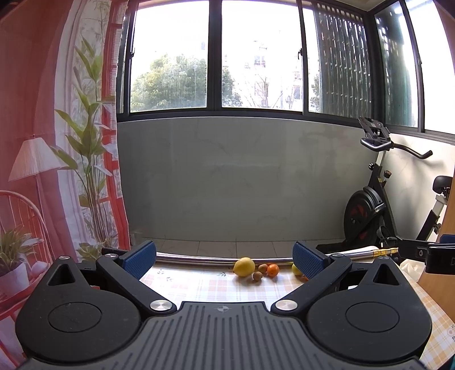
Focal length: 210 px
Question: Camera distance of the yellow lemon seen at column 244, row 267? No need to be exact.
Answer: It's roughly 58 centimetres from the lens.

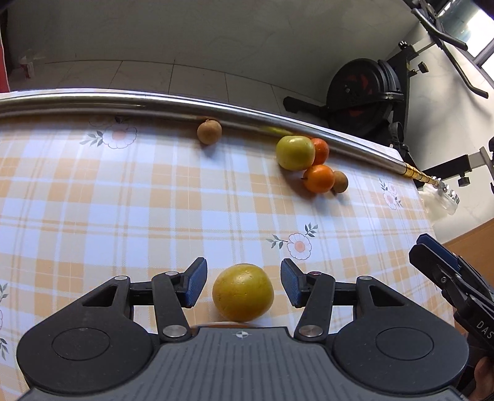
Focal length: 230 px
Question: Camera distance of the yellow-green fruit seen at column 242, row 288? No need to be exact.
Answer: It's roughly 15 centimetres from the lens.

